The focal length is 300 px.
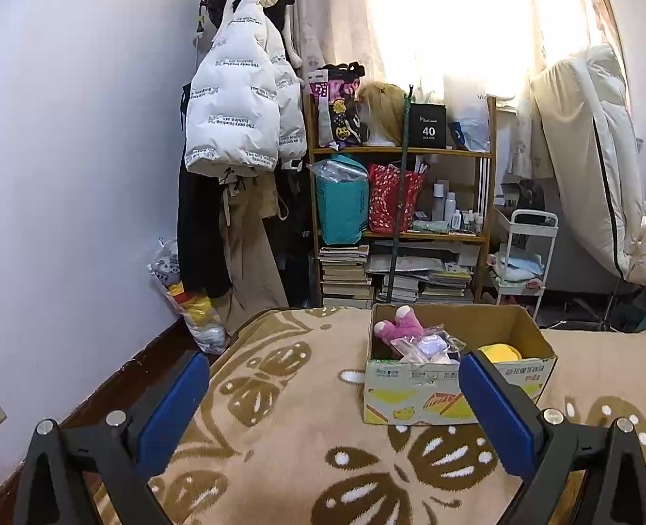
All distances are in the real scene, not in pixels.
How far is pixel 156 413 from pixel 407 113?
3.554 ft

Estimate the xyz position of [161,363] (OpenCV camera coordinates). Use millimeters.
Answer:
(-697, 430, 1099)

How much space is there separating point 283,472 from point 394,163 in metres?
1.008

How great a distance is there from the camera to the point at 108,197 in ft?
2.791

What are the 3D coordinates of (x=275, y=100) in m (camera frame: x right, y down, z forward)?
(-0.149, -0.501, 0.821)

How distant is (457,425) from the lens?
1.068 ft

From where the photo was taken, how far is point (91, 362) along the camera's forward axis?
2.621 ft

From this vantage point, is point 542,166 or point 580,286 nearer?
point 542,166

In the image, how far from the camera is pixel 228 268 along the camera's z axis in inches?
43.58

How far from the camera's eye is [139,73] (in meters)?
0.844

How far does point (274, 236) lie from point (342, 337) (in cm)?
76.6

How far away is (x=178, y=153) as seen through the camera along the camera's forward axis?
112.2 cm

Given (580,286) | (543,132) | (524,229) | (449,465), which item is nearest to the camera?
(449,465)

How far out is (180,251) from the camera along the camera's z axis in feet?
3.280

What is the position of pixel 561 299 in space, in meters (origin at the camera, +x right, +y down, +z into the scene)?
(1.269, 0.195, 1.211)

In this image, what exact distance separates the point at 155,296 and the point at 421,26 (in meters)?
1.563

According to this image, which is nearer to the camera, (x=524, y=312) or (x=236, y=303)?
(x=524, y=312)

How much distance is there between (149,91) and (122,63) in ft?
0.617

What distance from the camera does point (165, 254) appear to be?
1.044m

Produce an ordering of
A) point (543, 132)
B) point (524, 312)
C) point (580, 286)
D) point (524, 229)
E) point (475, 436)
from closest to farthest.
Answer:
point (475, 436), point (524, 312), point (524, 229), point (543, 132), point (580, 286)

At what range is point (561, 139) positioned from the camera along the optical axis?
2.441ft

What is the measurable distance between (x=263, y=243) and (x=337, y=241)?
0.914 ft

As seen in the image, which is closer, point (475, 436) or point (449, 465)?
point (449, 465)
